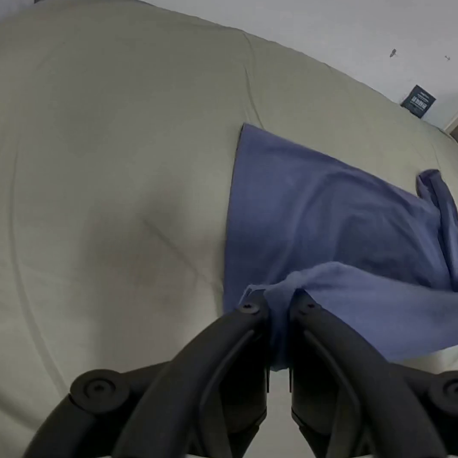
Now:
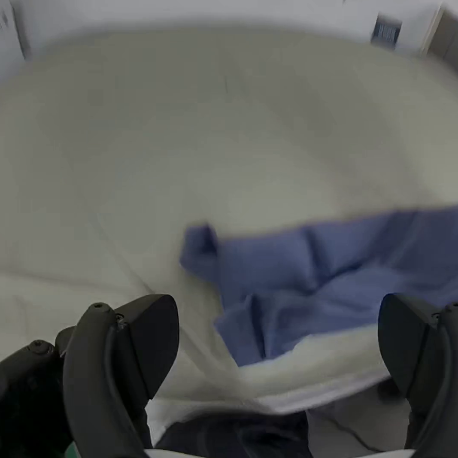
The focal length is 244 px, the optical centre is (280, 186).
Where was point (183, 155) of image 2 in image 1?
[162, 276]
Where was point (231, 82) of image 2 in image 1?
[247, 148]
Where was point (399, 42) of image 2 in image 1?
[426, 115]
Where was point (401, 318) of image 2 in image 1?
on the gripper
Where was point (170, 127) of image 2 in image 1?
[151, 214]
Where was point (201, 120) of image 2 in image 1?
[196, 214]
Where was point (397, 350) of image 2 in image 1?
on the gripper
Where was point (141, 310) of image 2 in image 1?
on the gripper
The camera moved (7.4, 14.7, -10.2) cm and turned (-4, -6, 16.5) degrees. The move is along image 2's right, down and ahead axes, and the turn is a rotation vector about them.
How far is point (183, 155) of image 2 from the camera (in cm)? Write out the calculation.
Same point in image 1: (162, 276)
Lens distortion: too large to triangulate
Depth by eye ≈ 33.5 cm
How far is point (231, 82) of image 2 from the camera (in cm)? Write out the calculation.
Same point in image 1: (247, 148)
Lens distortion: too large to triangulate
Depth by eye ≈ 48.4 cm
